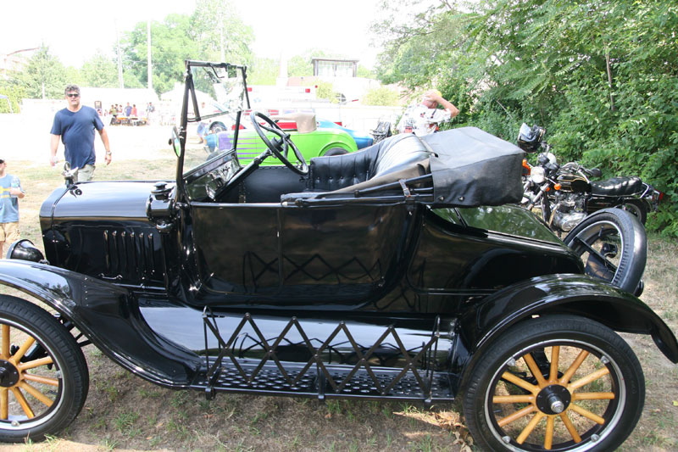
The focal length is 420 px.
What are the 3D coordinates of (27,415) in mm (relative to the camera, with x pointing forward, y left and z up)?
(2121, 1587, -963)

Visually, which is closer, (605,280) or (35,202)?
(605,280)

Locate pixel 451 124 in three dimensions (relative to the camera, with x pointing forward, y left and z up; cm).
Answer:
(1061, -286, 259)

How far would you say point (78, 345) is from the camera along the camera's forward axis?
6.79 ft

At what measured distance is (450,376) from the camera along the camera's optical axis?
206 cm

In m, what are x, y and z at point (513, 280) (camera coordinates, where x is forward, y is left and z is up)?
(2.23, -0.93, -0.29)

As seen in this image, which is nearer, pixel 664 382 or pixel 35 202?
pixel 664 382

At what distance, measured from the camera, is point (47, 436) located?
2107 mm

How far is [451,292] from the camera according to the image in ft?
7.25

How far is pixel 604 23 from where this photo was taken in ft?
18.1

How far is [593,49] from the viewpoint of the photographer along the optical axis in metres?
5.58

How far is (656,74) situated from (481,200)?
15.4 feet

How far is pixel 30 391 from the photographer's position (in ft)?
6.85

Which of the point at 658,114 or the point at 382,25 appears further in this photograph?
the point at 382,25

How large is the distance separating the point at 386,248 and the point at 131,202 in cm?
157

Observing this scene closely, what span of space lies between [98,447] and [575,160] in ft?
22.7

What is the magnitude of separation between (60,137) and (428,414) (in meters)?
5.48

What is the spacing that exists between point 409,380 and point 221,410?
1.11m

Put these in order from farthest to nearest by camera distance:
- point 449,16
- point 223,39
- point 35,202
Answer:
1. point 223,39
2. point 449,16
3. point 35,202

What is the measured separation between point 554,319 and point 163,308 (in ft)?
6.65

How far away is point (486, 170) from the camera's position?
188cm

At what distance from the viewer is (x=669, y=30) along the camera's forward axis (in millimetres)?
4590

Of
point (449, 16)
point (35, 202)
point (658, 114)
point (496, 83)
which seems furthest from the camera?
point (449, 16)
